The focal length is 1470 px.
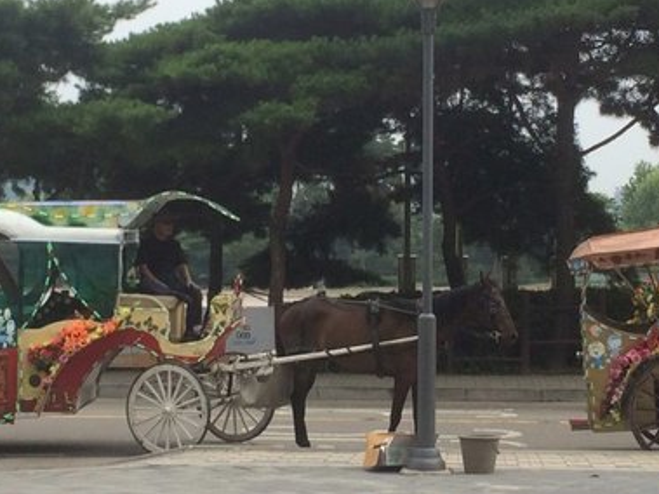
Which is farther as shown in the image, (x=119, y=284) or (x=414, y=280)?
(x=414, y=280)

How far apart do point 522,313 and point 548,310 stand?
0.58m

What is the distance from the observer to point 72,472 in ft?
40.4

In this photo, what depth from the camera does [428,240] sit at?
13.0 m

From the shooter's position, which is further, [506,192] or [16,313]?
[506,192]

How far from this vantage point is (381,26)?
26.2m

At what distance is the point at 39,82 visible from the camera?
89.3ft

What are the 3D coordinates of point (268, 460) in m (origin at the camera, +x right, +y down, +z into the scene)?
(-0.55, 1.91, 13.23)

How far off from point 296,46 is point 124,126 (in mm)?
3294

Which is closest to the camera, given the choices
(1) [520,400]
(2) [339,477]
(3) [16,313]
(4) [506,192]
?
(2) [339,477]

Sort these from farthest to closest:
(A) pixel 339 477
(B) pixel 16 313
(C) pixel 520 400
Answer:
(C) pixel 520 400, (B) pixel 16 313, (A) pixel 339 477

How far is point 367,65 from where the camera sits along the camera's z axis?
24.8 metres

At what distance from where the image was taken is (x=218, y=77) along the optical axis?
24.8 metres

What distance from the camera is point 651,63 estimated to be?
77.2ft

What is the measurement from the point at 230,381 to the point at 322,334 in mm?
1071

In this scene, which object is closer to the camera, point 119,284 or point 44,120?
point 119,284

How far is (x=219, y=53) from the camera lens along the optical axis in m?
25.2

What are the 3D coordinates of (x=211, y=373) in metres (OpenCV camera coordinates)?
(-1.19, 1.26, 14.76)

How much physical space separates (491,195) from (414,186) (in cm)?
160

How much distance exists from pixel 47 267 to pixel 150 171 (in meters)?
13.7

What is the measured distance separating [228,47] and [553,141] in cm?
776

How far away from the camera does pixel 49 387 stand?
46.3ft

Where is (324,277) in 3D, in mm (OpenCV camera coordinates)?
(-113, 660, 31943)
